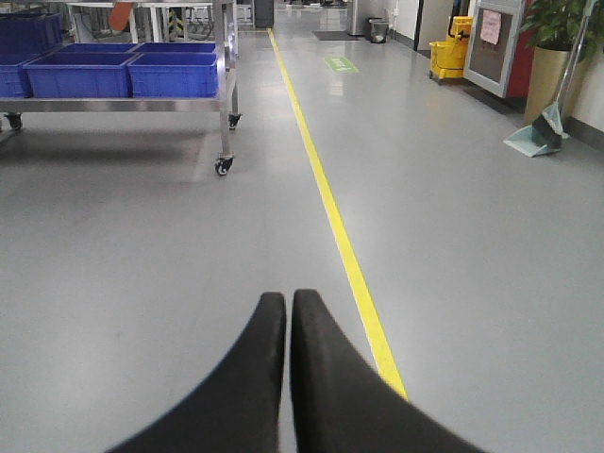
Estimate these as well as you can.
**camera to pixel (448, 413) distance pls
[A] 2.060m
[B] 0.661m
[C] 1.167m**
[C]

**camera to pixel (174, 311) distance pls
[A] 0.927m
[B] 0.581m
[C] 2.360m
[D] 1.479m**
[D]

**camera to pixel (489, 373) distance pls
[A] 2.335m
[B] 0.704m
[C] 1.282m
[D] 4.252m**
[C]

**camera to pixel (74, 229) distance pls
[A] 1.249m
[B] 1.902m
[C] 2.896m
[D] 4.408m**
[B]

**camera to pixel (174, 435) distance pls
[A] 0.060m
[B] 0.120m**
[A]

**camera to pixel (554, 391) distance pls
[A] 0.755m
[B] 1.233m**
[B]

